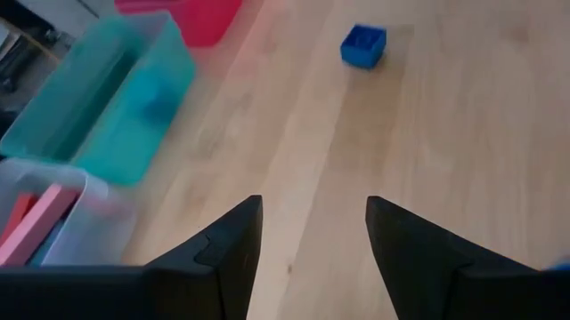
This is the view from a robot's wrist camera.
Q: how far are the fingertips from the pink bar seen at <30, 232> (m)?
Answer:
0.26
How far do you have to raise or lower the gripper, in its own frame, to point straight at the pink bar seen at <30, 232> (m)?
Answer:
down by 0.08
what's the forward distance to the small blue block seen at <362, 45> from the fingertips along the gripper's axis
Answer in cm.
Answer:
19
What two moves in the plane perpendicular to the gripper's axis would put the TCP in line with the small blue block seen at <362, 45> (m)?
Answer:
right by 0.06 / up by 0.07
